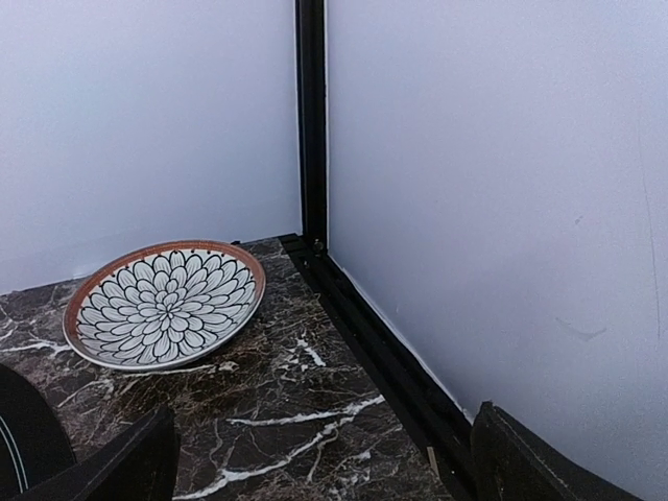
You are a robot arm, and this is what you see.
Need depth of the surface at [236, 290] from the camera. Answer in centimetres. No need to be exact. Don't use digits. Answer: thirty-five centimetres
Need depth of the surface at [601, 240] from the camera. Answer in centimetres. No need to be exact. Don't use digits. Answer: fifteen centimetres
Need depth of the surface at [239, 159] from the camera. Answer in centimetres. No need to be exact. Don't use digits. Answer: forty-six centimetres
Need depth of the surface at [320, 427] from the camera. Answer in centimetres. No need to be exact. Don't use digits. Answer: twenty-three centimetres
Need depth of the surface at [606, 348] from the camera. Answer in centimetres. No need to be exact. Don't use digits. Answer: fifteen centimetres
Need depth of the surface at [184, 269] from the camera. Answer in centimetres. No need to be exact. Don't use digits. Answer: thirty-nine centimetres
